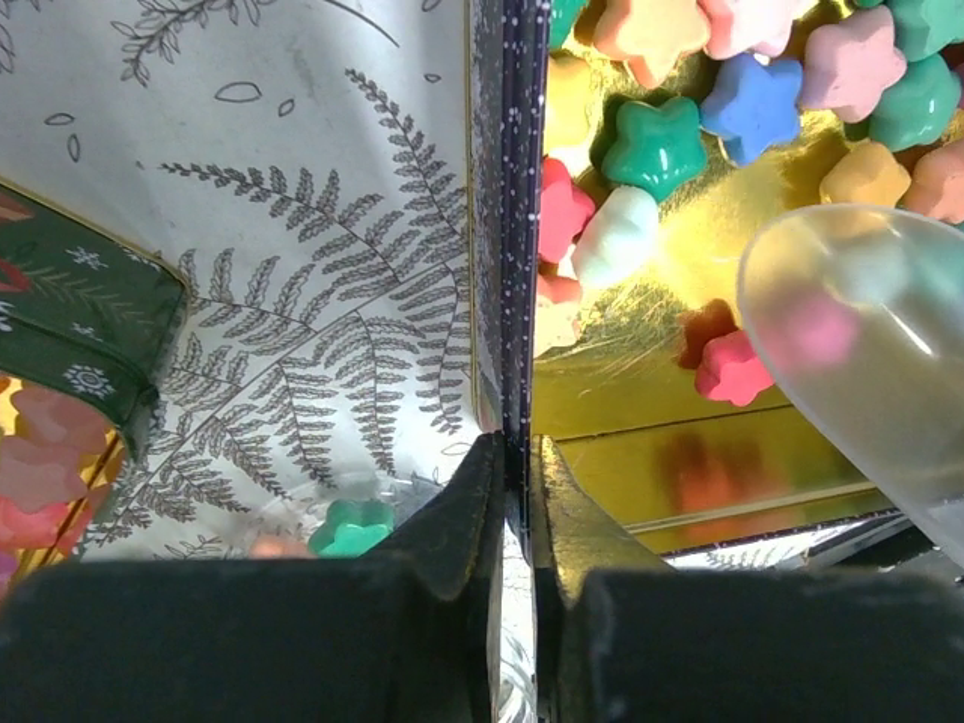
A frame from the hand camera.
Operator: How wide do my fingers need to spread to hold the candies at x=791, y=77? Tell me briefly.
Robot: The span of the candies at x=791, y=77 from edge to edge is 0.9 inches.
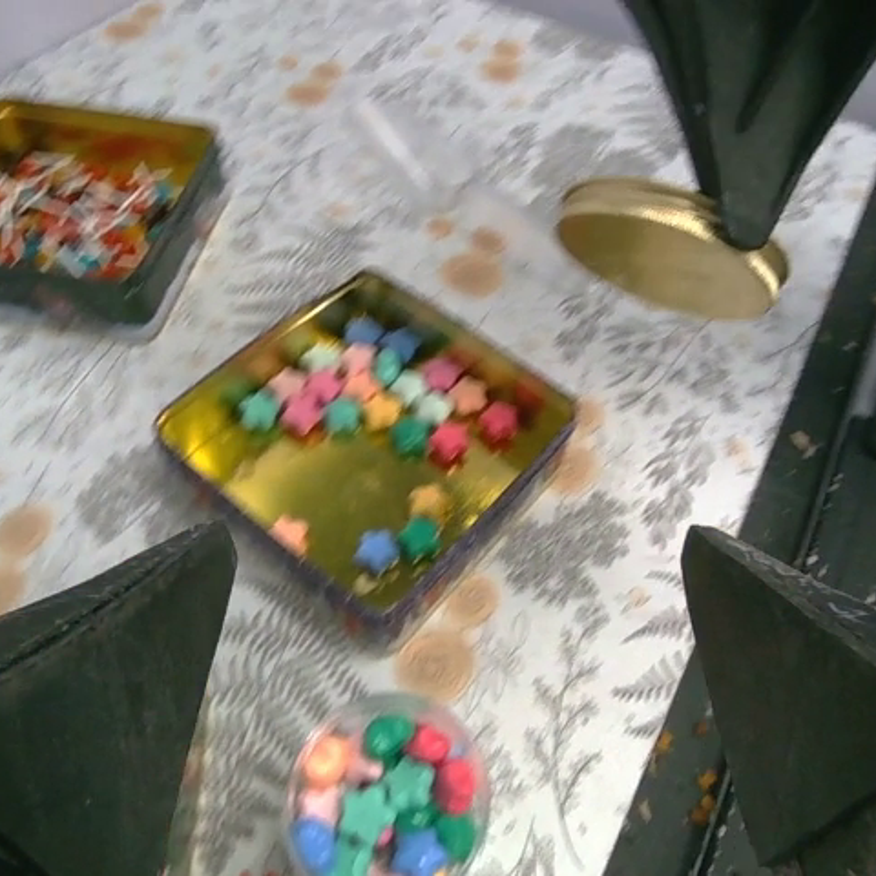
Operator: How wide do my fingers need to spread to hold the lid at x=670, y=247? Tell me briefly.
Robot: The span of the lid at x=670, y=247 from edge to edge is 1.6 inches.
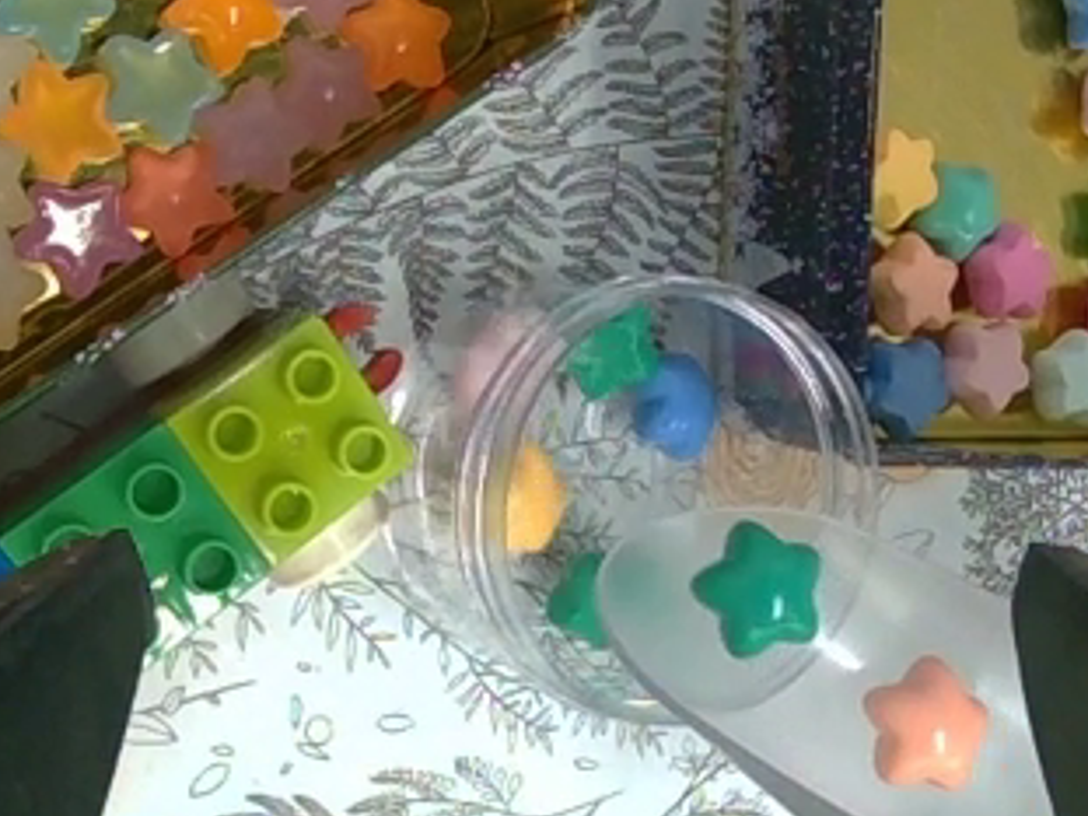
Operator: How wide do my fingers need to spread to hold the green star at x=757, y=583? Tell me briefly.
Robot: The span of the green star at x=757, y=583 from edge to edge is 0.9 inches.
